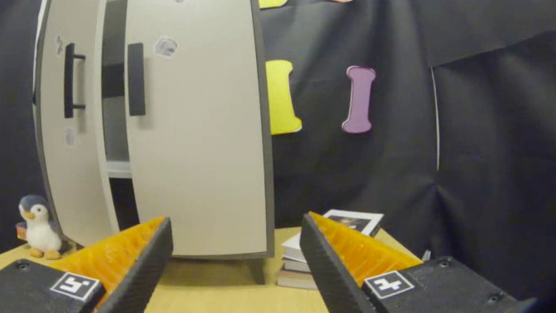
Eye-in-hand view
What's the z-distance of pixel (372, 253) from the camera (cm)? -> 10.9 centimeters, roughly.
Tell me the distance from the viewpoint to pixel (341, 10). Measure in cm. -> That's 89.4 centimeters.
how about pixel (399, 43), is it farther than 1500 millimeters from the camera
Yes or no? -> No
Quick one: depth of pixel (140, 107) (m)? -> About 0.408 meters.
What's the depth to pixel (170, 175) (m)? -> It's about 0.456 meters away.
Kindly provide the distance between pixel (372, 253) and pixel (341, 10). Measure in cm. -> Around 107.6 centimeters.
